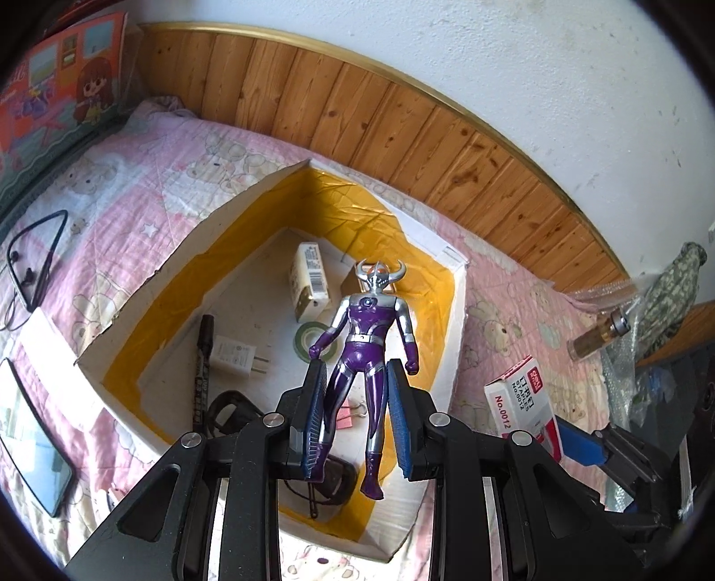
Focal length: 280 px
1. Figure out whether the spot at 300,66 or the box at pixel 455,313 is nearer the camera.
The nearer one is the box at pixel 455,313.
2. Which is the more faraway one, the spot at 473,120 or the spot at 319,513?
The spot at 473,120 is deeper.
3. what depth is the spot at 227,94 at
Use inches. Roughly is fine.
It's 16 inches away.
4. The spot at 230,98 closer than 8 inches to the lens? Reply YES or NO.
NO
